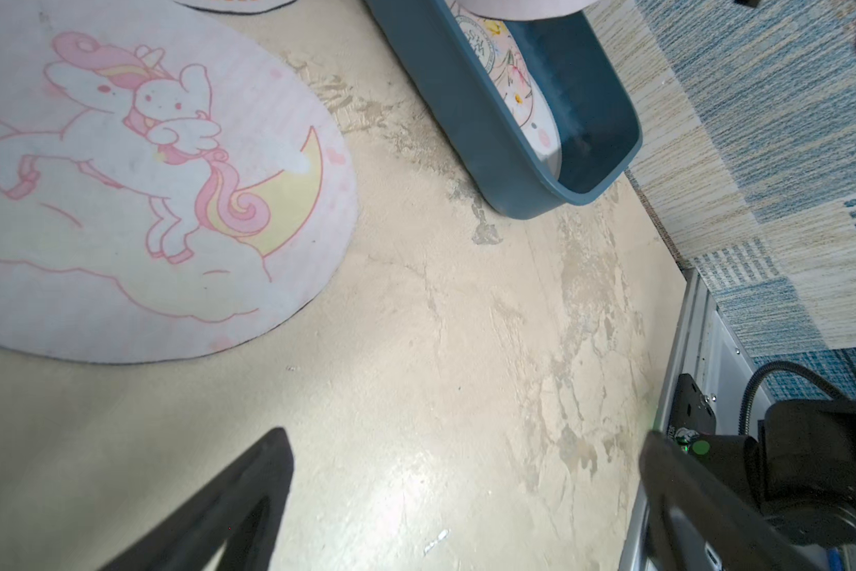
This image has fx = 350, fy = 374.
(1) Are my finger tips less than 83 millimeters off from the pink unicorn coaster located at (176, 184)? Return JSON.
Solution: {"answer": false}
